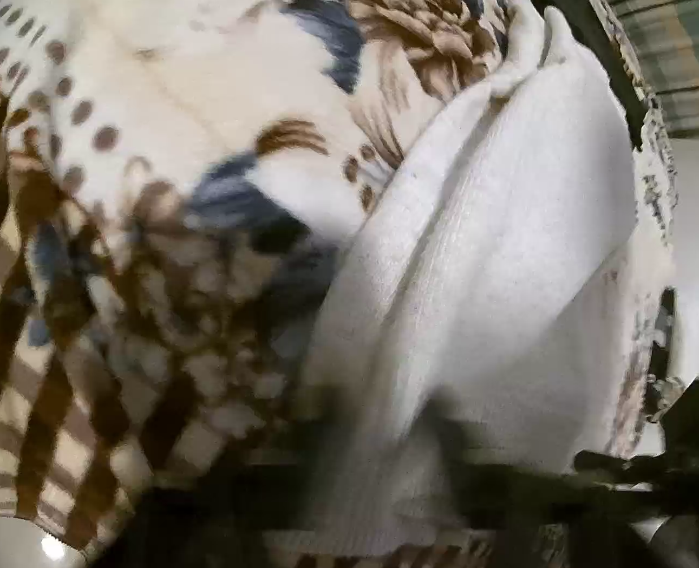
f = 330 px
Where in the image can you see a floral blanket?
x=148, y=102
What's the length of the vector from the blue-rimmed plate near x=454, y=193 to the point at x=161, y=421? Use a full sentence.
I can't tell, because I don't see any blue-rimmed plate.
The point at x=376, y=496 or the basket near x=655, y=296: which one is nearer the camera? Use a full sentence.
I can't spot any basket.
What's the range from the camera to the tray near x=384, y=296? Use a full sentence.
I can't spot any tray.
